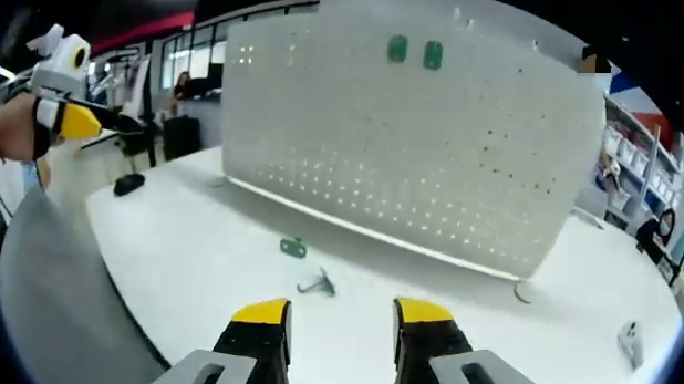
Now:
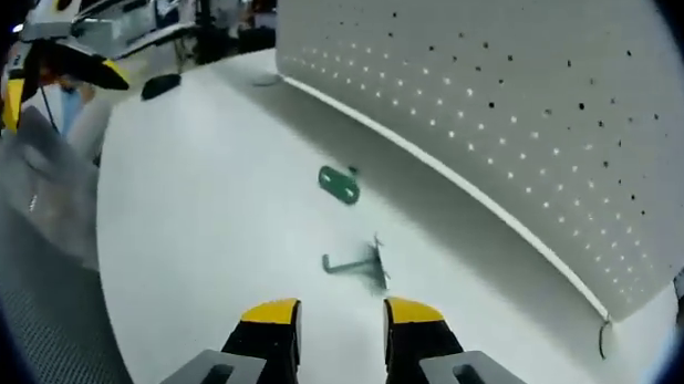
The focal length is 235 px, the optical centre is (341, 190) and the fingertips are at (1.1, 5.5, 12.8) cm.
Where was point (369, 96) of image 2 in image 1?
[302, 191]
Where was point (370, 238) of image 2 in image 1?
[318, 272]
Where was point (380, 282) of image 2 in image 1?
[330, 293]
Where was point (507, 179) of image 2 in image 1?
[422, 230]
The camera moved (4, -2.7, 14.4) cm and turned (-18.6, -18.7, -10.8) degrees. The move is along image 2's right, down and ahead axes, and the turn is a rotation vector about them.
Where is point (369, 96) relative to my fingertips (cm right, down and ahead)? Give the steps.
Match in image 1: (302, 191)
Lens distortion: too large to triangulate
Estimated depth ≈ 28.3 cm
Right of the camera ≈ 3.5 cm
Down from the camera ≈ -12.1 cm
Offset = (right, down, depth) - fingertips = (3.5, -12.1, 28.3) - (1.1, 5.5, 12.8) = (2.4, -17.6, 15.5) cm
Would closing now pinch that exact spot? no
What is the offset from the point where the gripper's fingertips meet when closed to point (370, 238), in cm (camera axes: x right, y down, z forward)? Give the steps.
Match in image 1: (318, 272)
Lens distortion: too large to triangulate
Estimated depth ≈ 18.7 cm
Right of the camera = (x - centre x) · depth / focal length = (370 - 341) · 18.7 / 235 = 2.3 cm
Down from the camera = (y - centre y) · depth / focal length = (238 - 190) · 18.7 / 235 = 3.8 cm
Offset = (right, down, depth) - fingertips = (2.3, 3.8, 18.7) - (1.1, 5.5, 12.8) = (1.2, -1.7, 5.9) cm
Would closing now pinch that exact spot? no
